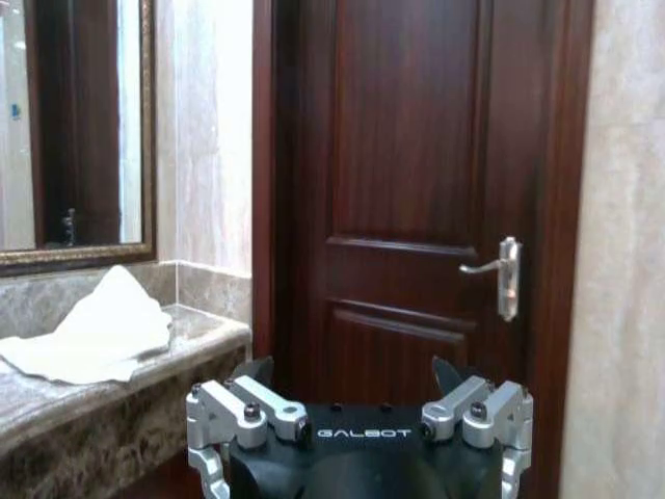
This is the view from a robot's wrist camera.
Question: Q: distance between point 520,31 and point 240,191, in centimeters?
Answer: That's roughly 79.7 cm.

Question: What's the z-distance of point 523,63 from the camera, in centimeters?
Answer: Roughly 73.8 cm.

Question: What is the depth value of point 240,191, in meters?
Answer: It's roughly 1.048 m from the lens.

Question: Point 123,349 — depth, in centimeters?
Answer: 76.0 cm or so.

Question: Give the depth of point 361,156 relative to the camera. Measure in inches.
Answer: About 37.2 in.

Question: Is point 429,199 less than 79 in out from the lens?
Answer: yes

